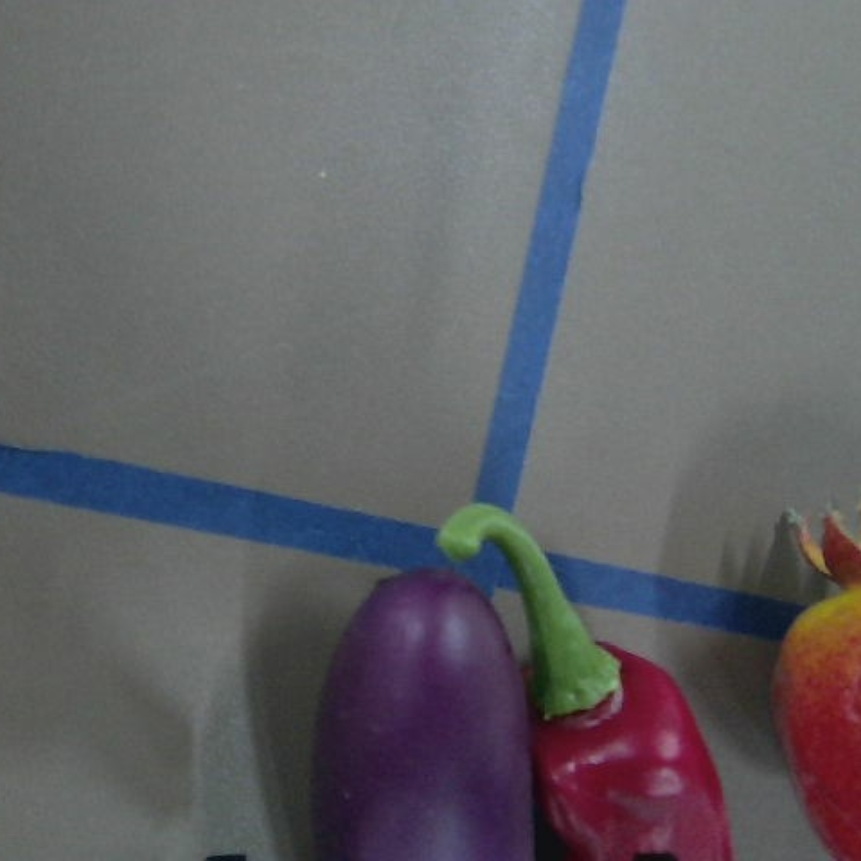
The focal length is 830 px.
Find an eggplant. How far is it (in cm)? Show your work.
Pixel: (421, 770)
Endpoints: (319, 714), (527, 714)
Span in the image = 527 - 319 = 208 px
True span ≈ 3.8 cm
Depth = focal length · true span / span in the image = 830 · 3.8 / 208 = 15.2 cm
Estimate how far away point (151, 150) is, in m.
0.154
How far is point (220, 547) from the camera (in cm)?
16.4
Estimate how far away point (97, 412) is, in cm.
15.5
